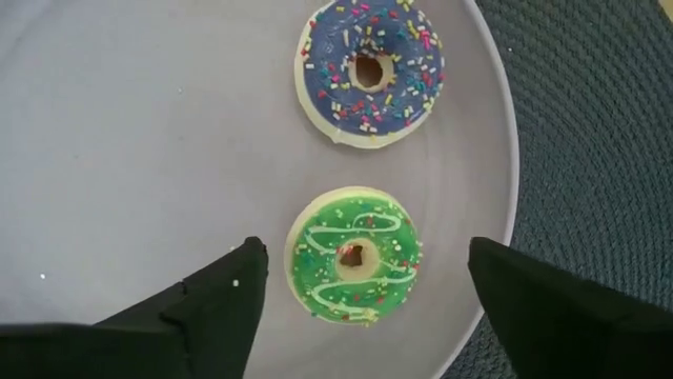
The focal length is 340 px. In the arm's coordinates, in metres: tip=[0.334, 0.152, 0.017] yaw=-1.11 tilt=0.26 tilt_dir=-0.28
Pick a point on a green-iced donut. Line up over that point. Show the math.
Green-iced donut: at (353, 256)
Where the gripper would land: (369, 249)
Offset right in the image ≈ -0.005 m
Offset up in the image ≈ -0.003 m
Image right, in the arm's axes = (cos(yaw), sin(yaw)) = (cos(-1.11), sin(-1.11)) = (0.445, -0.896)
Image up, in the arm's axes = (-sin(yaw), cos(yaw)) = (0.896, 0.445)
Move = offset right × image right + offset up × image up = -0.005 × (0.445, -0.896) + (-0.003) × (0.896, 0.445) = (-0.005, 0.003) m
Target = tip + move = (0.334, 0.152) + (-0.005, 0.003) = (0.329, 0.155) m
Distance to move = √((-0.005)² + 0.003²) = 0.006 m
Already lined up (within 0.02 m)? 0.006 < 0.02, so yes
